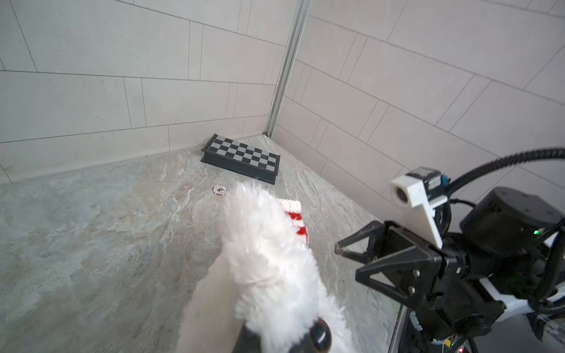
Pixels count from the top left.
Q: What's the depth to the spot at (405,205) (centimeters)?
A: About 24.1 centimeters.
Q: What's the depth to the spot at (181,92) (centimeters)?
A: About 57.7 centimeters.
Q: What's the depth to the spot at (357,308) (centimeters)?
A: About 42.3 centimeters.
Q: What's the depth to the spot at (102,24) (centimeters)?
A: About 39.0 centimeters.
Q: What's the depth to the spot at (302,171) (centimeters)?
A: About 76.6 centimeters.
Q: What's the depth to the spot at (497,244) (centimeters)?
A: About 22.4 centimeters.
